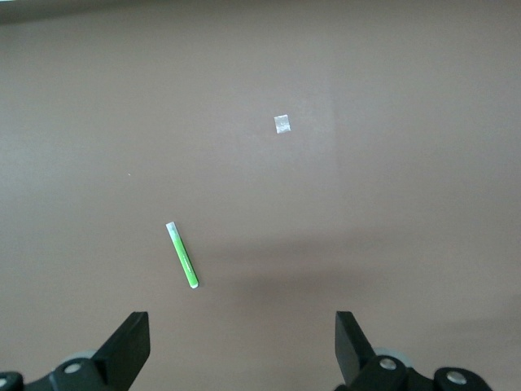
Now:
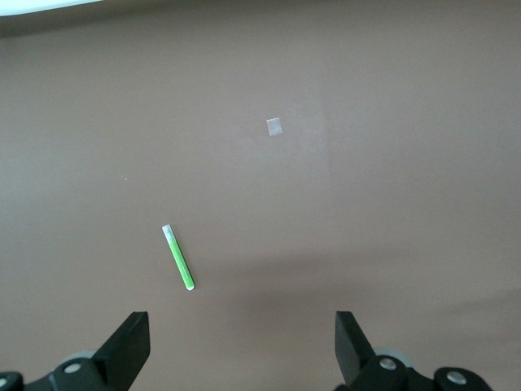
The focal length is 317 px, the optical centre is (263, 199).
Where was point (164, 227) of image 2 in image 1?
[168, 224]
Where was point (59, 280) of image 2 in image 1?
[61, 276]
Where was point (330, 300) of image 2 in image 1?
[334, 300]
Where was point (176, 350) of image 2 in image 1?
[179, 347]
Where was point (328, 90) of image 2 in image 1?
[338, 87]
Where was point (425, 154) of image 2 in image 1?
[435, 155]
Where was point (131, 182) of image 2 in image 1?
[134, 178]
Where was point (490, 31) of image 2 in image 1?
[508, 29]
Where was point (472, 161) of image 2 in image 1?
[483, 164]
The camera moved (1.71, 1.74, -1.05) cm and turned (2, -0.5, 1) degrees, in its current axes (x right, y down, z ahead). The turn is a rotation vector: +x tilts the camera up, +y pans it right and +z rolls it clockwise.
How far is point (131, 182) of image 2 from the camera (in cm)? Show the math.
Match in image 1: (134, 178)
Lens distortion: small
With the camera's turn undone = (134, 178) rotated by (-2, 0.5, -1) degrees = (137, 191)
Shift in y = 191 - 182 = 9 px, too small to triangulate
Depth ≈ 61.0 cm
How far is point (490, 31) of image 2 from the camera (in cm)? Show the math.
Match in image 1: (508, 29)
Lens distortion: small
With the camera's turn undone = (508, 29) rotated by (-2, 0.5, -1) degrees = (505, 38)
Shift in x = 505 - 490 = 15 px
Pixels from centre = 505 - 263 = 242 px
Depth = (focal length × move right - pixels from centre × move ahead) / shift = (317 × 1.71 - 242 × (-1.05)) / 15 = (542.07 - (-254.1)) / 15 = 796.17 / 15 = 53.1 cm
